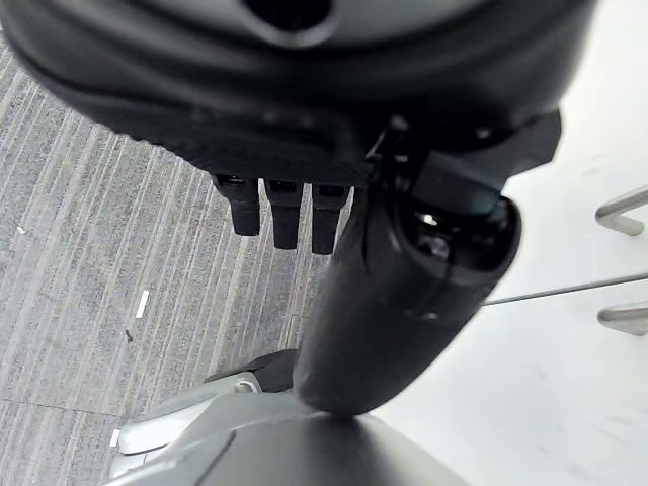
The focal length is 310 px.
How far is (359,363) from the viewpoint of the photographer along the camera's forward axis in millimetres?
74

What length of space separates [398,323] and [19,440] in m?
0.798

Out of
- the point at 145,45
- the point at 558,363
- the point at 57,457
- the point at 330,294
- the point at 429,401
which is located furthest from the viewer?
the point at 57,457

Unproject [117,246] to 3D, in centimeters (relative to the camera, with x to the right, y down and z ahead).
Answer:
(-43.8, -1.6, 61.4)

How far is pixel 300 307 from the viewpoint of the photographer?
69.7cm

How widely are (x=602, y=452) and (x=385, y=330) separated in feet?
0.672

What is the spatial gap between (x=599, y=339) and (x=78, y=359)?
2.473 feet

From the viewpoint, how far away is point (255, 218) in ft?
0.462

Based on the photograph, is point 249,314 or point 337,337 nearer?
point 337,337

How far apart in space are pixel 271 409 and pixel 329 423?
0.263 feet

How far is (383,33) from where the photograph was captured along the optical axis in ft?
0.135

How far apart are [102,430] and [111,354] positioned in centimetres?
13.4

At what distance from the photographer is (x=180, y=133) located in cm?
5.6

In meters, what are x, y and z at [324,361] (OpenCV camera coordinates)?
(-0.004, 0.028, 0.080)

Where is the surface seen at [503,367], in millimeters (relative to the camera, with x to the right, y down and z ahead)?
(144, 97, 267)

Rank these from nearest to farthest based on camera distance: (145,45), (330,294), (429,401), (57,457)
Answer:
(145,45) → (330,294) → (429,401) → (57,457)

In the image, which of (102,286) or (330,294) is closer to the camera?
(330,294)

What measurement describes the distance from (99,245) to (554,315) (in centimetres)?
73.6

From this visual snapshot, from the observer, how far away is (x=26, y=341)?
0.548 meters

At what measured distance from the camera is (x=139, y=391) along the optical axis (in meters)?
0.581

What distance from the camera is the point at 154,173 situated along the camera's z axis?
0.664 m

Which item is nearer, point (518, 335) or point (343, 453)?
point (343, 453)

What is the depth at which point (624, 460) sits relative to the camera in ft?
0.533
